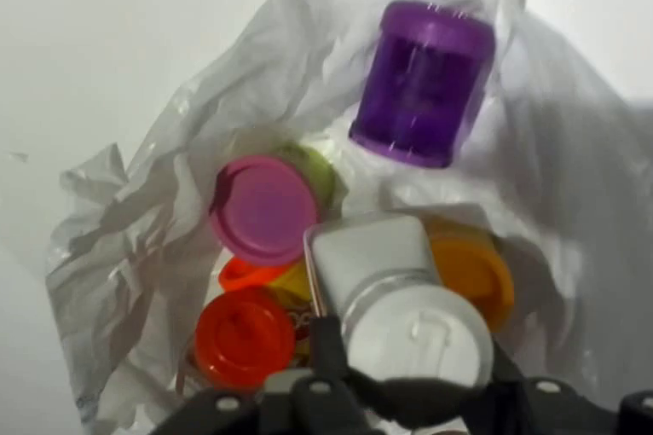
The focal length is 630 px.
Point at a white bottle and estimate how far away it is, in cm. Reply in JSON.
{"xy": [371, 251], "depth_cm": 17.5}
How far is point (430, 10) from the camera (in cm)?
23.9
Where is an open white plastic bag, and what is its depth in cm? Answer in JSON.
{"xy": [598, 168], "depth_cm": 27.0}
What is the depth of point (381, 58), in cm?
24.9
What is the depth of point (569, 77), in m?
0.26
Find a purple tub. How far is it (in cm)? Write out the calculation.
Location: (423, 93)
Endpoints: (402, 162), (447, 6)
Size in the image = √((447 - 402)² + (162 - 6)²) = 162 px
True size ≈ 6.1 cm
Depth = focal length × true size / size in the image = 630 × 6.1 / 162 = 23.7 cm
